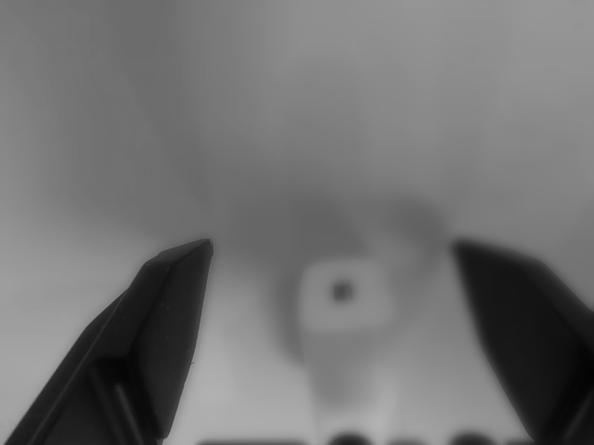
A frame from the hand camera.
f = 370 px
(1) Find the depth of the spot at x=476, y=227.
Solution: 10.8 cm
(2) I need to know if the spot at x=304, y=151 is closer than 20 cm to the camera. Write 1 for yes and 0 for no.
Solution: 1
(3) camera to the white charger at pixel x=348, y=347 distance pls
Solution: 8.8 cm
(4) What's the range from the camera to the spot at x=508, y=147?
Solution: 10.1 cm
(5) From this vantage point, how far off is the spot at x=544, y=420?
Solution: 6.7 cm
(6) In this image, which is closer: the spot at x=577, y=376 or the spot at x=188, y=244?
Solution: the spot at x=577, y=376
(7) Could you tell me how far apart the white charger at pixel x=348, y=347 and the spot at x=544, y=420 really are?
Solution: 4.0 cm
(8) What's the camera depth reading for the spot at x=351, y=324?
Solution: 8.8 cm
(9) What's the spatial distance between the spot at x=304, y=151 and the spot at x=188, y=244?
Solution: 4.0 cm
